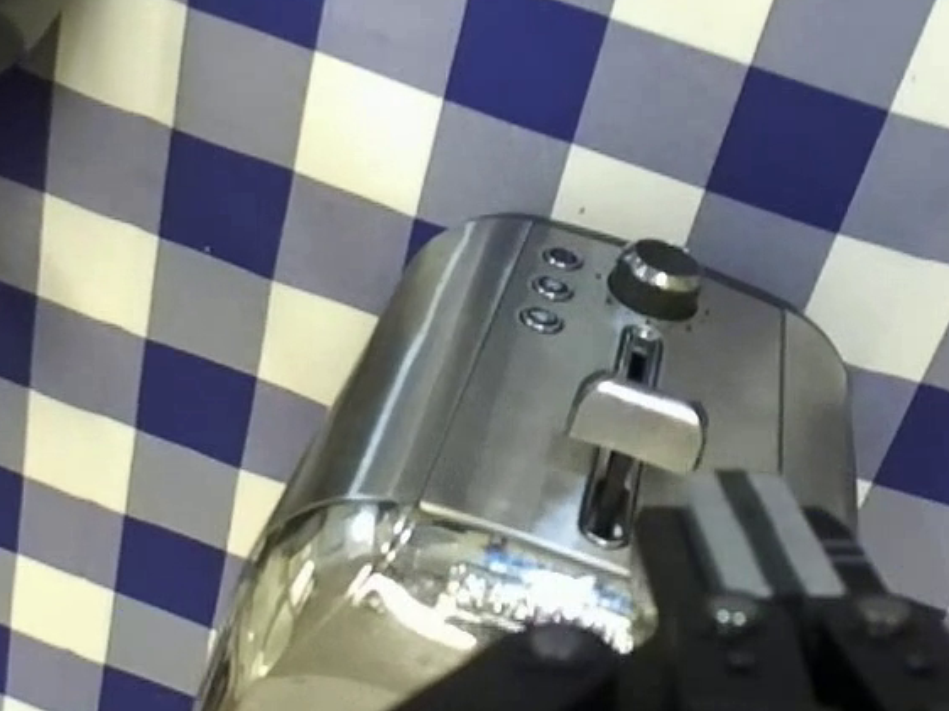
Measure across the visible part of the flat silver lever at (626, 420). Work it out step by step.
Real size ≈ 2.9 cm
Endpoints: (576, 404), (702, 444)
Apparent size = √((702 - 576)² + (444 - 404)²) = 132 px
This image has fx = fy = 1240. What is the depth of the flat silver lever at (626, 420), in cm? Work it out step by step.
Depth = focal length × real size / apparent size = 1240 × 2.9 / 132 = 27.2 cm
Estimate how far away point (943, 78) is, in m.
0.362
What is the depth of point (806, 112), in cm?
37.5
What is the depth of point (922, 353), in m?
0.402
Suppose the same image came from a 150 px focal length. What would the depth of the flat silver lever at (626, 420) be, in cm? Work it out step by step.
Depth = focal length × real size / apparent size = 150 × 2.9 / 132 = 3.3 cm
